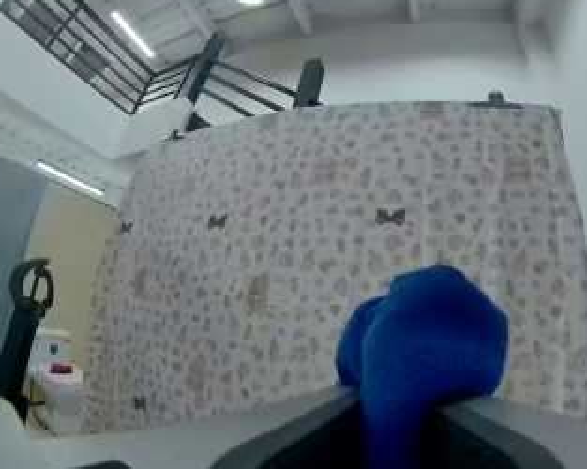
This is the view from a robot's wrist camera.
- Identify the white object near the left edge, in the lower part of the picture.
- It looks like a white toilet with something dark red on it.
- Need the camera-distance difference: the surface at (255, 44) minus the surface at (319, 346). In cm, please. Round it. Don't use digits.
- Three hundred fifty-one centimetres.
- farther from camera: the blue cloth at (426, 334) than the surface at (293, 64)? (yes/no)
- No.
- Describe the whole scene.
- A gripper holds up a bright blue cloth in front of a large pale sheet with a brownish pattern, hung like a screen. Behind it is a white, high-ceilinged room with strip lights and dark railings at the upper left. A white toilet and another black gripper-like device are visible on the left.
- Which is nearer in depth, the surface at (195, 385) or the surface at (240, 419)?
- The surface at (240, 419).
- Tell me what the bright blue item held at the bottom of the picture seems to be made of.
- Soft fabric, possibly terry or microfiber
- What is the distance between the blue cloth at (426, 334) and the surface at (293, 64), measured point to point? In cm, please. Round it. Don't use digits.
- Four hundred thirty-three centimetres.
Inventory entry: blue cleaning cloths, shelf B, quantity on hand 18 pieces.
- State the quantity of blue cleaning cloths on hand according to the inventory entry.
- The inventory entry lists 18 pieces on hand.
